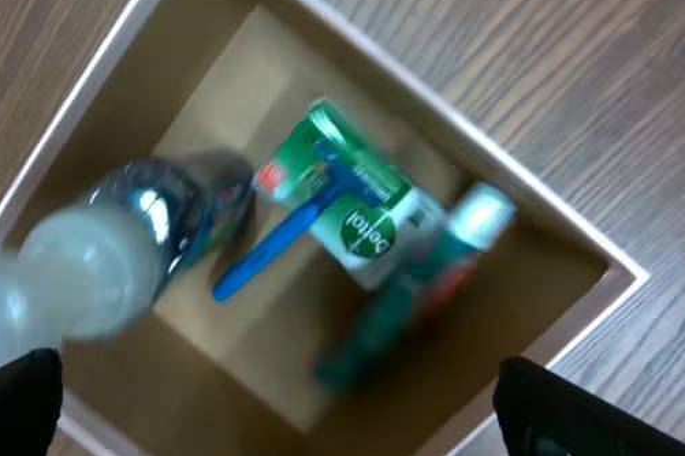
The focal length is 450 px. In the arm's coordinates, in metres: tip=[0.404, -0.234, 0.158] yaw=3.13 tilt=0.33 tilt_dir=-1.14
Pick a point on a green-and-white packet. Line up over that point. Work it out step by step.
Green-and-white packet: pixel (358, 204)
Spot straight below the gripper: (319, 240)
Error right in the picture ≈ 0.020 m
Error up in the picture ≈ 0.021 m
Picture right, in the arm's axes = (cos(yaw), sin(yaw)) = (cos(3.13), sin(3.13)) = (-1.000, 0.012)
Picture up, in the arm's axes = (-sin(yaw), cos(yaw)) = (-0.012, -1.000)
Move = error right × picture right + error up × picture up = 0.020 × (-1.000, 0.012) + 0.021 × (-0.012, -1.000) = (-0.020, -0.021) m
Goal = tip + move = (0.404, -0.234) + (-0.020, -0.021) = (0.384, -0.255) m
Length of the move = √((-0.020)² + (-0.021)²) = 0.029 m
Already lined up (within 0.02 m)? 0.029 ≥ 0.02, so no
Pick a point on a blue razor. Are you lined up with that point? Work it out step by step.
Blue razor: pixel (280, 235)
Spot straight below the gripper: (319, 240)
Error right in the picture ≈ -0.018 m
Error up in the picture ≈ 0.004 m
Picture right, in the arm's axes = (cos(yaw), sin(yaw)) = (cos(3.13), sin(3.13)) = (-1.000, 0.012)
Picture up, in the arm's axes = (-sin(yaw), cos(yaw)) = (-0.012, -1.000)
Move = error right × picture right + error up × picture up = -0.018 × (-1.000, 0.012) + 0.004 × (-0.012, -1.000) = (0.018, -0.004) m
Goal = tip + move = (0.404, -0.234) + (0.018, -0.004) = (0.422, -0.238) m
Length of the move = √(0.018² + (-0.004)²) = 0.018 m
Lined up (within 0.02 m)? 0.018 < 0.02, so yes
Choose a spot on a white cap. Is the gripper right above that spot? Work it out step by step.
White cap: pixel (481, 216)
Spot straight below the gripper: (319, 240)
Error right in the picture ≈ 0.076 m
Error up in the picture ≈ 0.018 m
Picture right, in the arm's axes = (cos(yaw), sin(yaw)) = (cos(3.13), sin(3.13)) = (-1.000, 0.012)
Picture up, in the arm's axes = (-sin(yaw), cos(yaw)) = (-0.012, -1.000)
Move = error right × picture right + error up × picture up = 0.076 × (-1.000, 0.012) + 0.018 × (-0.012, -1.000) = (-0.076, -0.017) m
Goal = tip + move = (0.404, -0.234) + (-0.076, -0.017) = (0.328, -0.251) m
Length of the move = √((-0.076)² + (-0.017)²) = 0.078 m
Lined up (within 0.02 m)? 0.078 ≥ 0.02, so no
